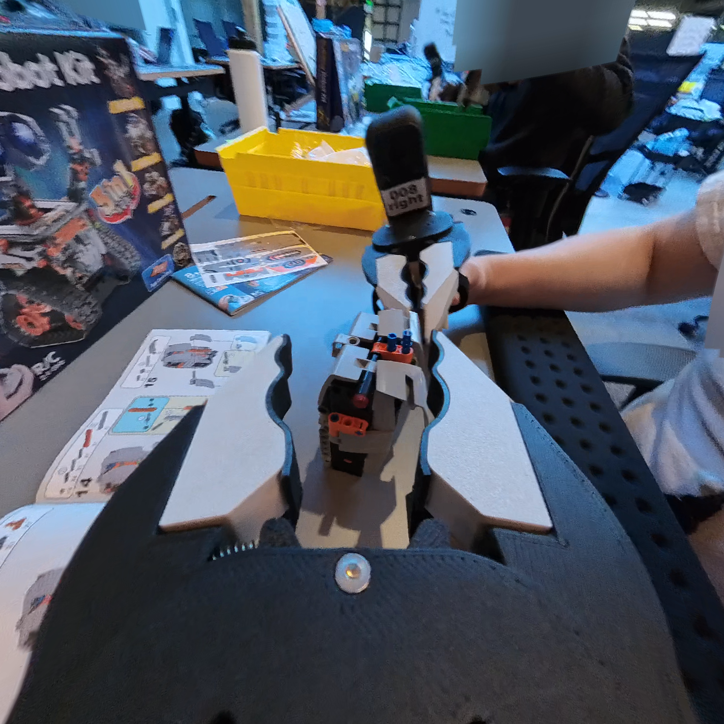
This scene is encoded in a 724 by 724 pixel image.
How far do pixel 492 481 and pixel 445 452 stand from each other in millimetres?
12

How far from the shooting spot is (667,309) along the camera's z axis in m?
1.719

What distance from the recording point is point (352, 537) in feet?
0.674

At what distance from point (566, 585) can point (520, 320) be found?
1.148 feet

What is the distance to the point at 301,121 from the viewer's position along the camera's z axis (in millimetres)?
1083

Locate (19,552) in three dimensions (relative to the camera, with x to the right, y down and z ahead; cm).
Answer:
(-19.1, 10.7, 17.0)

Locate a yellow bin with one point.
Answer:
(298, 176)

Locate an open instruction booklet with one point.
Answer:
(157, 391)

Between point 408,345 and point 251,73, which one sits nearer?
point 408,345

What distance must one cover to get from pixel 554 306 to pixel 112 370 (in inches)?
19.07

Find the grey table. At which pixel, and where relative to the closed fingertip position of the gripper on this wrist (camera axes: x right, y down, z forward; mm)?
(313, 298), offset (-62, -69, 242)

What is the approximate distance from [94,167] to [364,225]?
368 millimetres

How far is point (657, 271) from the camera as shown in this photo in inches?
13.45

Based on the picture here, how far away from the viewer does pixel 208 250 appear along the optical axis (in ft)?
1.486

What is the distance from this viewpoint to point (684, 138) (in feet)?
9.535

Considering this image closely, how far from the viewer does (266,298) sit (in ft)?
1.272

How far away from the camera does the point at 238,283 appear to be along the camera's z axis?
399mm

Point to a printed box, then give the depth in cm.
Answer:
(74, 203), 26.5 cm

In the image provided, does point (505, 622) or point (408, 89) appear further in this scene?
point (408, 89)

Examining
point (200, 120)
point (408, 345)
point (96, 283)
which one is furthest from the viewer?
point (200, 120)

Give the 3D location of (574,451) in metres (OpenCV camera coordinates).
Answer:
(0.166, 0.070, 0.237)
